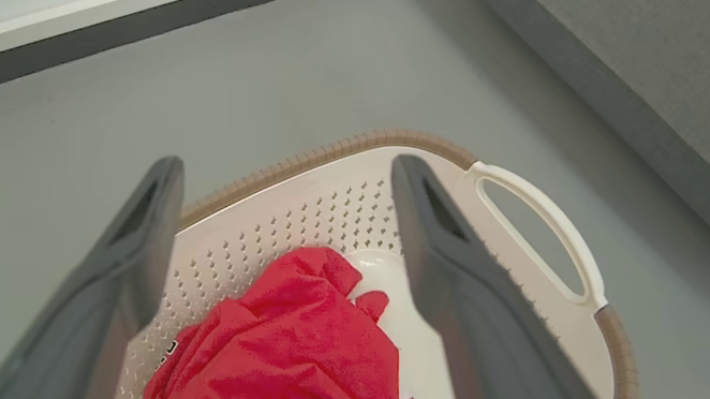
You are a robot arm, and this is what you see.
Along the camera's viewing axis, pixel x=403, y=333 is 43 centimeters out.
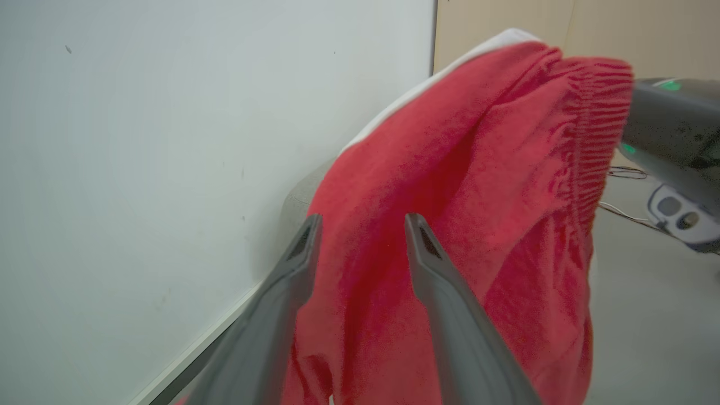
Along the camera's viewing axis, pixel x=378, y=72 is 92 centimeters out.
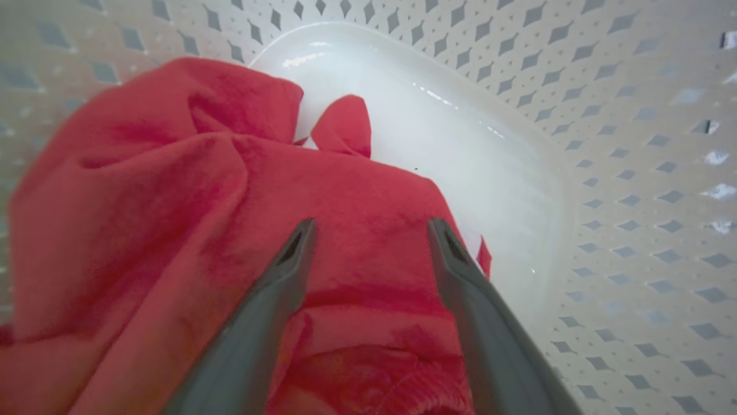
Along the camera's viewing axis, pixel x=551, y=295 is 14 centimeters out.
